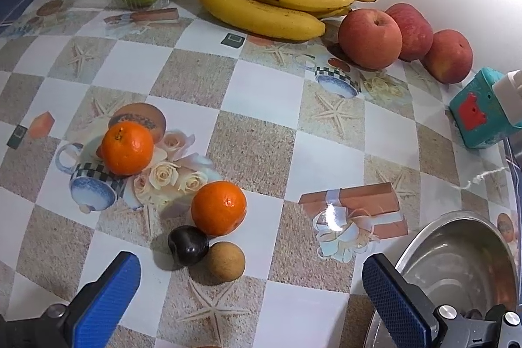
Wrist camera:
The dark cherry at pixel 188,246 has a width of 2.6 cm.
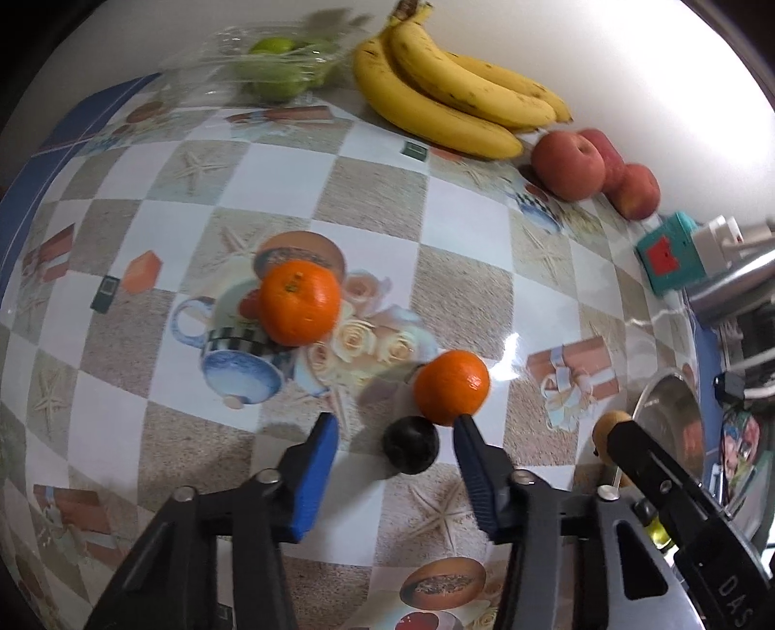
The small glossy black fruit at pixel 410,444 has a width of 2.7 cm.
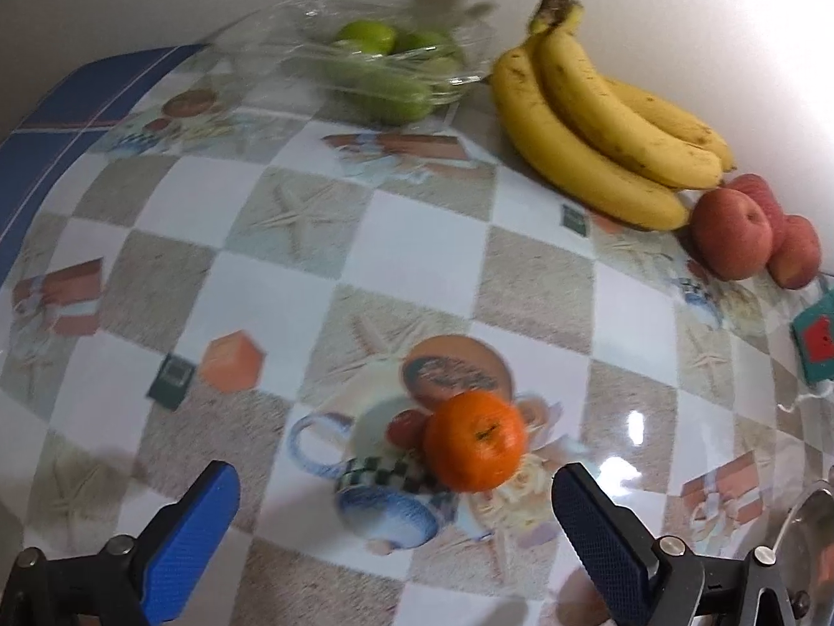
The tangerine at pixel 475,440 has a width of 4.0 cm.
